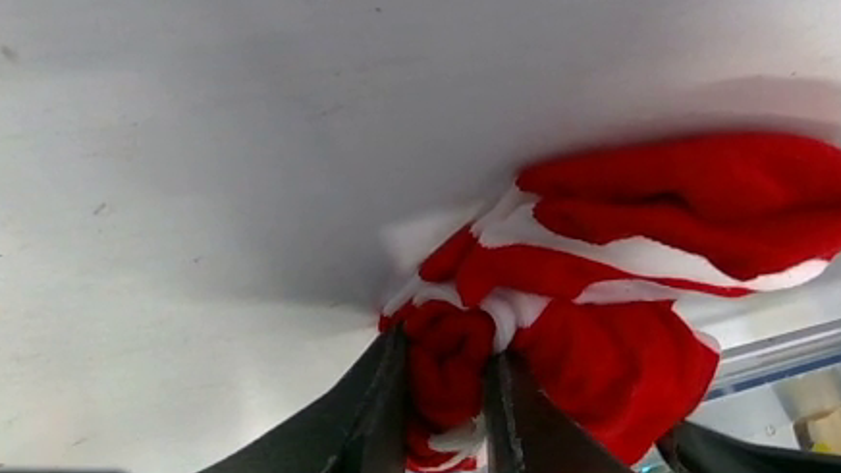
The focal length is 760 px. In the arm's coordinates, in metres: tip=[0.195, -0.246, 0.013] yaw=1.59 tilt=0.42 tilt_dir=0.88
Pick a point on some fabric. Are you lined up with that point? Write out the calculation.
Fabric: pixel (571, 275)
Going straight down, the gripper lands at: (451, 349)
Gap right in the picture: about 0.023 m
Gap up in the picture: about 0.020 m
Picture right, in the arm's axes = (cos(yaw), sin(yaw)) = (cos(1.59), sin(1.59)) = (-0.019, 1.000)
Picture up, in the arm's axes = (-sin(yaw), cos(yaw)) = (-1.000, -0.019)
Move = gap right * picture right + gap up * picture up = 0.023 * (-0.019, 1.000) + 0.020 * (-1.000, -0.019) = (-0.020, 0.023) m
Target = tip + move = (0.195, -0.246) + (-0.020, 0.023) = (0.175, -0.223) m
Distance to move = sqrt((-0.020)^2 + 0.023^2) = 0.030 m
Lined up (within 0.02 m)? 0.030 >= 0.02, so no
